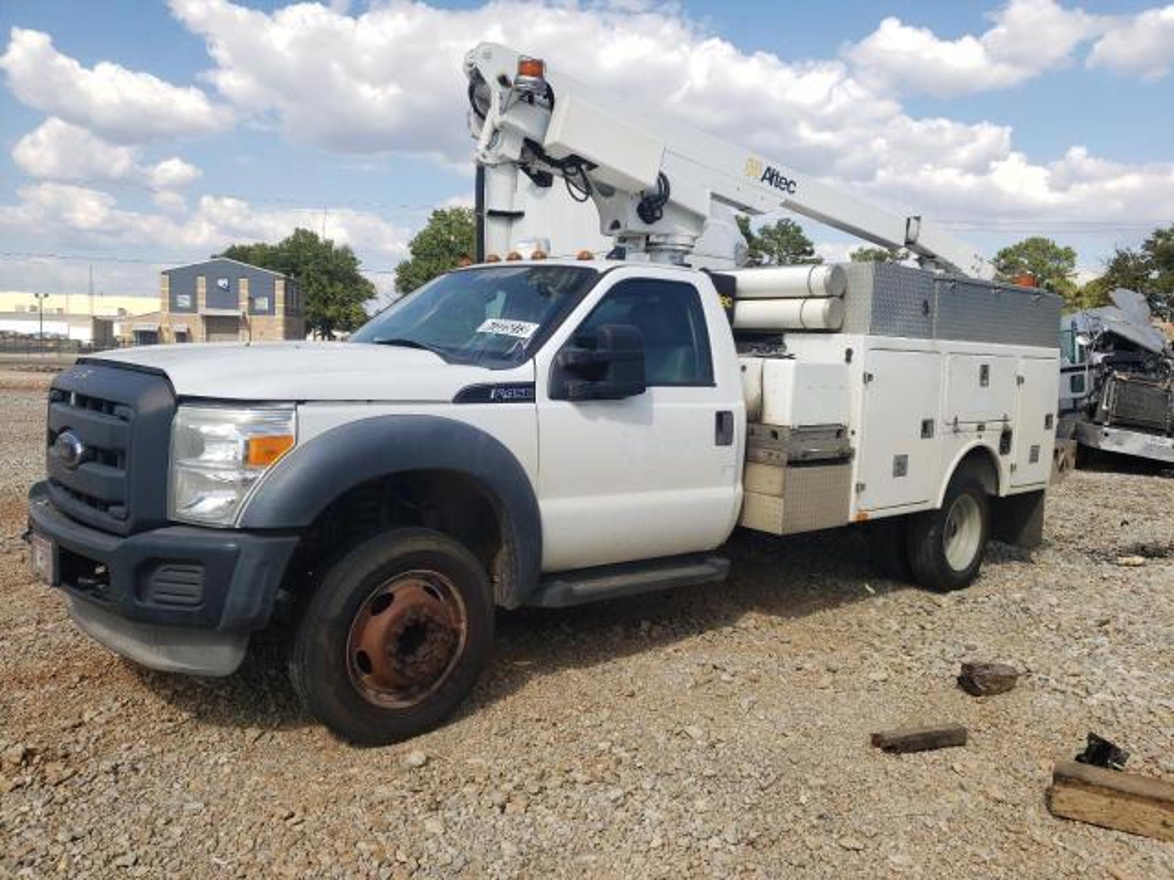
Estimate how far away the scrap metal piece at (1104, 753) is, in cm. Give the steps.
Opposite edges: (1084, 746), (1124, 766)
Real span ≈ 17.9 cm
Span in the image = √((1124 − 1084)² + (766 − 746)²) = 45 px
Focal length ≈ 980 px
Depth = focal length × real span / span in the image = 980 × 17.9 / 45 = 389.8 cm
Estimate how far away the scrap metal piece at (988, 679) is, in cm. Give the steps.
Opposite edges: (956, 678), (1018, 681)
Real span ≈ 29.8 cm
Span in the image = √((1018 − 956)² + (681 − 678)²) = 62 px
Depth = focal length × real span / span in the image = 980 × 29.8 / 62 = 471.0 cm
